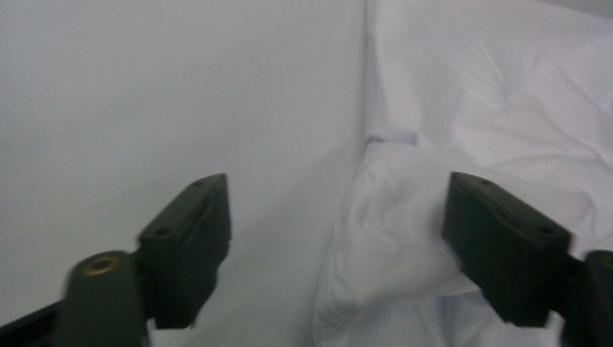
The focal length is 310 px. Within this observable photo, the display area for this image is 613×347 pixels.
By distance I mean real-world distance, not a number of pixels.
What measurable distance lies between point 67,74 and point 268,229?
123 millimetres

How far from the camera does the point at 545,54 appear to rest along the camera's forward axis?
20.0cm

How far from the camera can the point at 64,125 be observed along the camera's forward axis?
0.460 ft

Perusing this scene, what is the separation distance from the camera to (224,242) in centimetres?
8.8

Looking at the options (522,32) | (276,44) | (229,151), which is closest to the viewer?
(229,151)

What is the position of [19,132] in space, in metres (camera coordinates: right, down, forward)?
(-0.126, -0.018, 0.136)

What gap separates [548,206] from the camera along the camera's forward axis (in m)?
0.154

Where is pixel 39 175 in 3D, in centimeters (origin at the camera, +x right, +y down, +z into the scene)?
(-11.2, 0.1, 13.1)

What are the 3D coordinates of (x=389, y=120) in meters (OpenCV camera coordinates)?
(0.043, -0.028, 0.164)

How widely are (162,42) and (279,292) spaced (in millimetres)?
139

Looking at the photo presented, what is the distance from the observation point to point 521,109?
0.179 meters

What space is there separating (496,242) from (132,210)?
0.131 m

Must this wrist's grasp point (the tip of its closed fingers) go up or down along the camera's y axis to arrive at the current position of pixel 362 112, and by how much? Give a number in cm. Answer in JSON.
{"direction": "up", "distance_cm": 4.0}

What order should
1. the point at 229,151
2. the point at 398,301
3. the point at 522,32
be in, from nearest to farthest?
the point at 398,301, the point at 229,151, the point at 522,32

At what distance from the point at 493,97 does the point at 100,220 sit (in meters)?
0.209

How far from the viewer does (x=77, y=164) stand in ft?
0.441

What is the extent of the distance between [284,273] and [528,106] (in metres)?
0.168

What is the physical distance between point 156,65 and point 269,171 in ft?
0.265

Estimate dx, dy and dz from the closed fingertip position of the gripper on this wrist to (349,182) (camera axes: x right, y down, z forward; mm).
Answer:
(10, -3, 30)

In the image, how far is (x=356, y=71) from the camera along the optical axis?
17.4cm

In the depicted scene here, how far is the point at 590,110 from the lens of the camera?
0.186m

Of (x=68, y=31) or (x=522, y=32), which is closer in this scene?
(x=68, y=31)

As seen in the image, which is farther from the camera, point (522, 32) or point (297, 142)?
point (522, 32)

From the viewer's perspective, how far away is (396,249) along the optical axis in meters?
0.118

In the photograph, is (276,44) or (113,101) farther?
(276,44)

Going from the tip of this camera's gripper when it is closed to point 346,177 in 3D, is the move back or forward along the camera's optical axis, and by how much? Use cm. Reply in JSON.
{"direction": "forward", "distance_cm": 3.4}

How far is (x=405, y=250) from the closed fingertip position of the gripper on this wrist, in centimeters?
3.5
